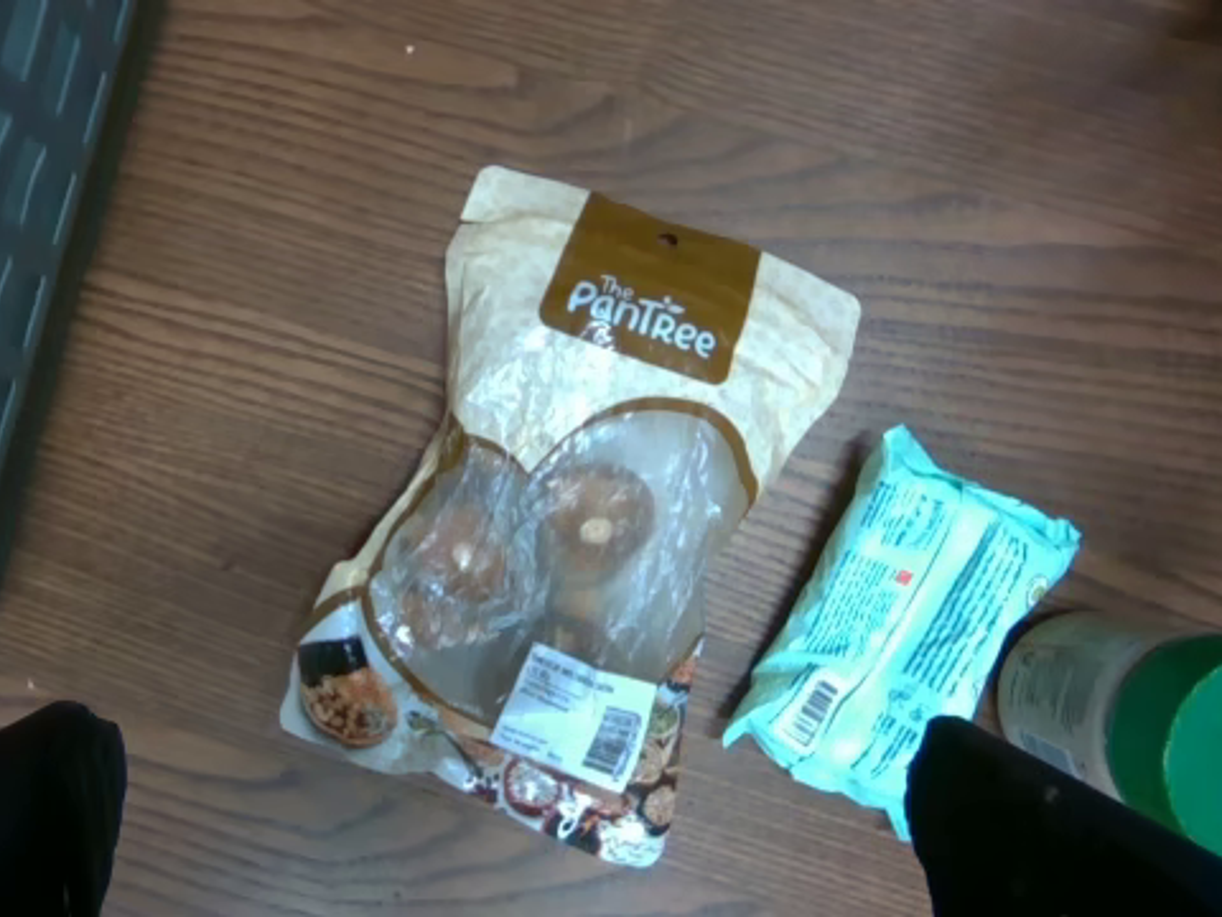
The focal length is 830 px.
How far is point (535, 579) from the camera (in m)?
0.281
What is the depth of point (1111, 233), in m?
0.317
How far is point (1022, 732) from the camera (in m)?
0.287
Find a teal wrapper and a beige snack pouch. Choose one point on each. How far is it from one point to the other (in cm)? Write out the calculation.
Teal wrapper: at (948, 556), depth ~ 28.3 cm
Beige snack pouch: at (647, 345), depth ~ 28.5 cm
Offset across the image ~ 12.6 cm
Depth offset = 28.5 - 28.3 = 0.2 cm
Distance = sqrt(offset across the image**2 + depth offset**2) = sqrt(12.6**2 + 0.2**2) = 12.6 cm
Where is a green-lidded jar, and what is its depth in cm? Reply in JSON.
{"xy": [1162, 711], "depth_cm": 22.8}
